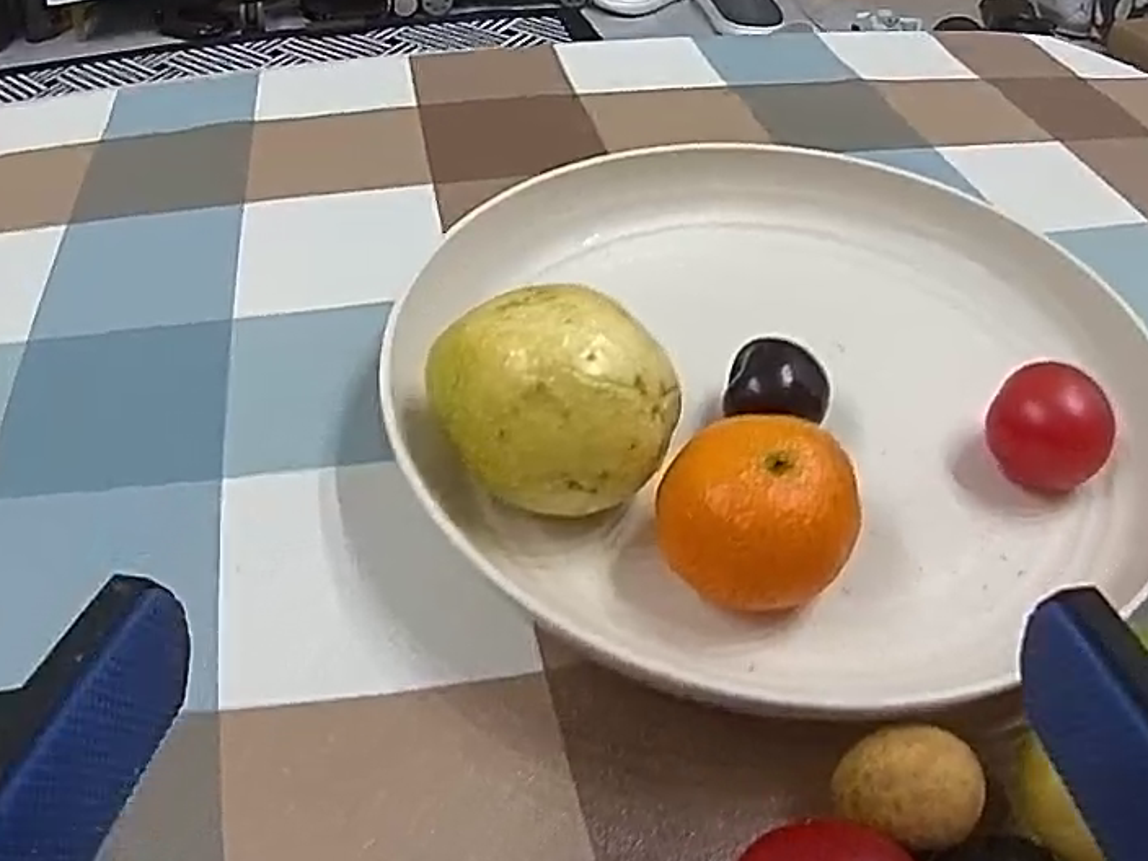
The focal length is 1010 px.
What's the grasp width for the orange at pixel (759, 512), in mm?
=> 41 millimeters
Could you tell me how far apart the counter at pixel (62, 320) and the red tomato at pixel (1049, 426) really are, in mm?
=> 273 millimeters
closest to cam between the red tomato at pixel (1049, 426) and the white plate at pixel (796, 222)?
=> The red tomato
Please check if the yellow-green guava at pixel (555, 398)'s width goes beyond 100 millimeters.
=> No
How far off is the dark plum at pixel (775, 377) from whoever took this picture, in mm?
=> 229 millimeters
